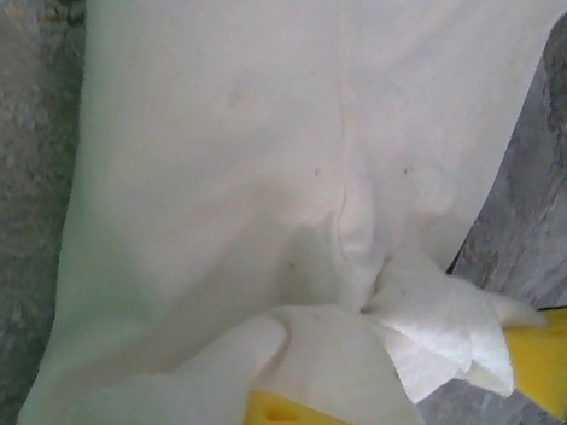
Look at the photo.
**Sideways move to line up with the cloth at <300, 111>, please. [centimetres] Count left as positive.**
-1.9

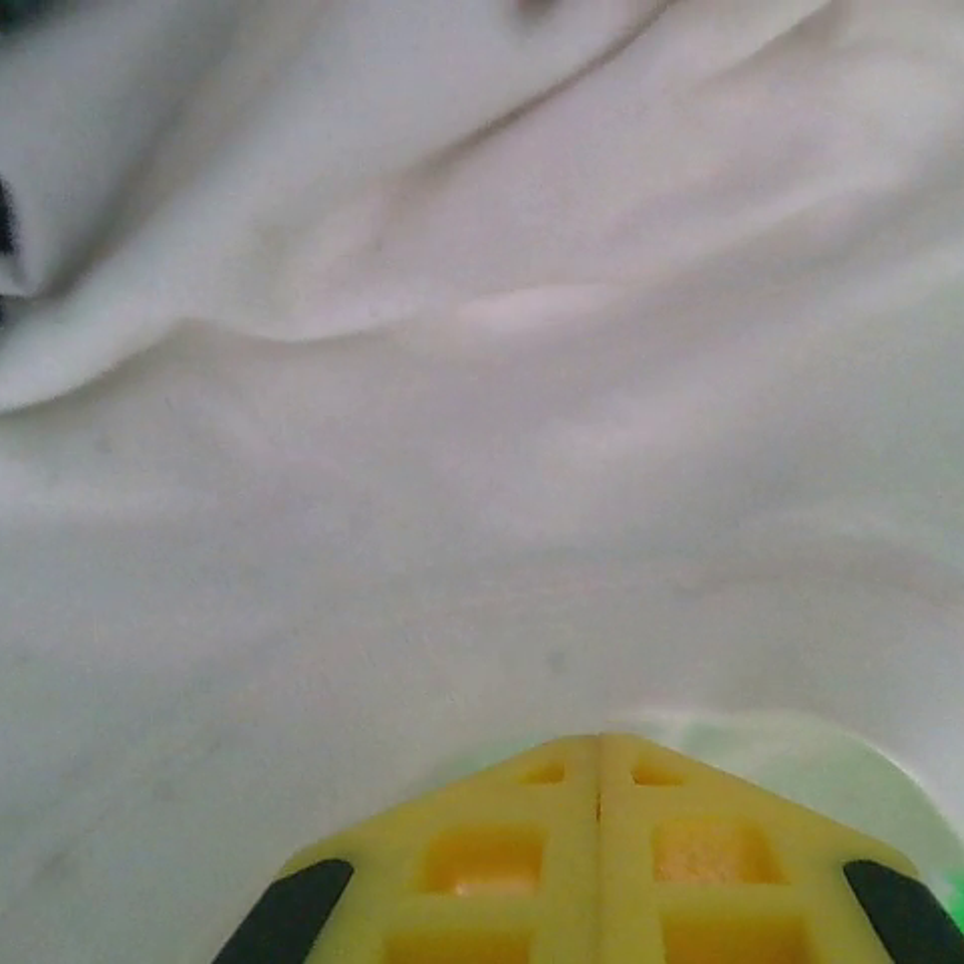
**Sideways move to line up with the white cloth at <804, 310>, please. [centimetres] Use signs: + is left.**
-3.2

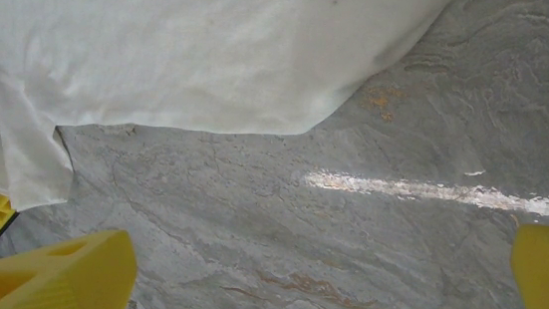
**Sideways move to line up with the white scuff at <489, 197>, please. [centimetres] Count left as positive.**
-6.5

